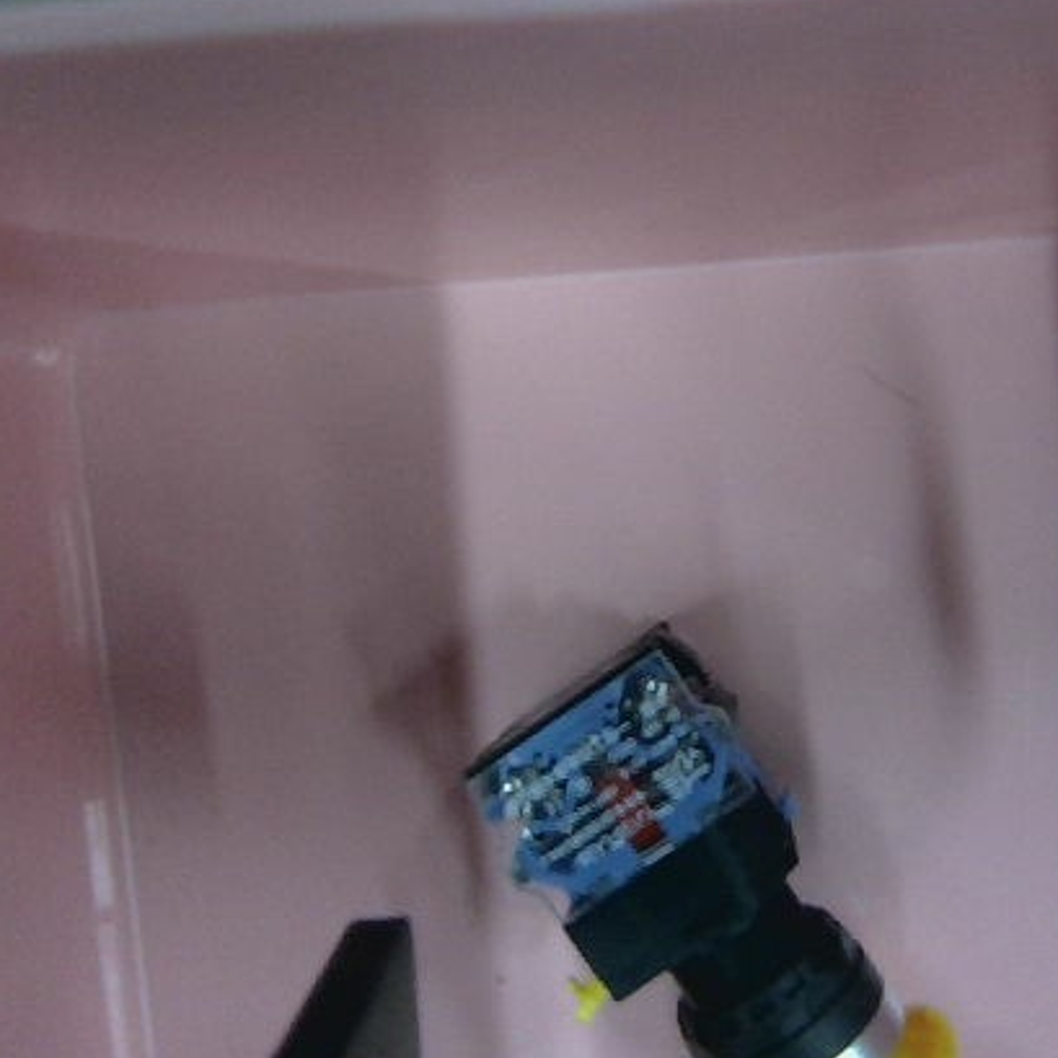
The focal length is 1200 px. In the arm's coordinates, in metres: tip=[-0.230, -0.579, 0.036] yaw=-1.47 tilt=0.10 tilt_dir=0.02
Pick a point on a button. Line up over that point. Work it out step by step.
Button: pixel (642, 803)
Where the gripper would land: (770, 932)
Gap right in the image ≈ -0.017 m
Gap up in the image ≈ 0.019 m
Image right, in the arm's axes = (cos(yaw), sin(yaw)) = (cos(-1.47), sin(-1.47)) = (0.101, -0.995)
Image up, in the arm's axes = (-sin(yaw), cos(yaw)) = (0.995, 0.101)
Move = gap right × image right + gap up × image up = -0.017 × (0.101, -0.995) + 0.019 × (0.995, 0.101) = (0.017, 0.019) m
Target = tip + move = (-0.230, -0.579) + (0.017, 0.019) = (-0.213, -0.560) m
Distance to move = √(0.017² + 0.019²) = 0.025 m
Lined up before the move (within 0.02 m)? 0.025 ≥ 0.02, so no
